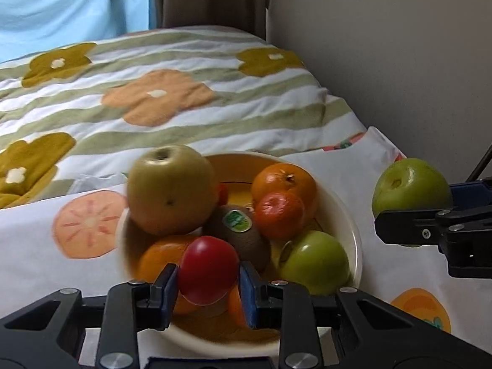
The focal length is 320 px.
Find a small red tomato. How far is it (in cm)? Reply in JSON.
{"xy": [208, 265], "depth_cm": 14.0}
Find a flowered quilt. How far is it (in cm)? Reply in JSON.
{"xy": [9, 136], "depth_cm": 69.9}
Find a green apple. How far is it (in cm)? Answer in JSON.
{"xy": [314, 260], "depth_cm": 21.1}
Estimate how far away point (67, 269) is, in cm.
25.8
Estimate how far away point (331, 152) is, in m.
0.373
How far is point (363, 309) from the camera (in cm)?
8.8
